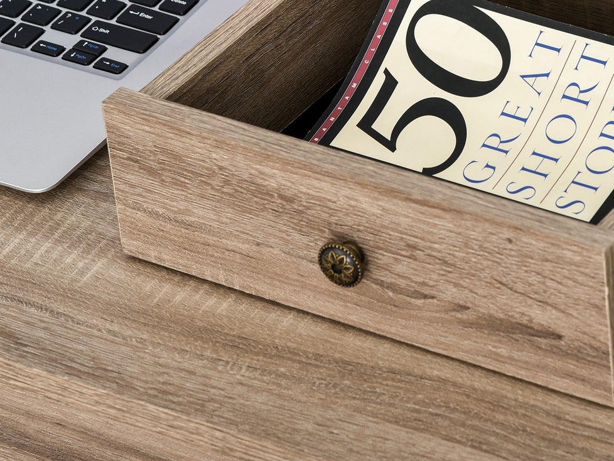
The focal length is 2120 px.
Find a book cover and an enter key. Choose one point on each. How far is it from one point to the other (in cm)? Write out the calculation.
Book cover: pixel (506, 100), depth ~ 103.0 cm
Enter key: pixel (147, 20), depth ~ 112.7 cm
Offset in the image plane ~ 19.2 cm
Depth offset = 112.7 - 103.0 = 9.7 cm
Distance = sqrt(offset in the image plane**2 + depth offset**2) = sqrt(19.2**2 + 9.7**2) = 21.5 cm
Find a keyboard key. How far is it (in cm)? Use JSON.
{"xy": [120, 37], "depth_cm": 111.6}
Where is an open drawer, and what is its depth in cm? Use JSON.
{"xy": [448, 228], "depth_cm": 90.8}
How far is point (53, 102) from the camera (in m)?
1.078
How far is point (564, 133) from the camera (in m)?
1.015
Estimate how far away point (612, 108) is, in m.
1.013
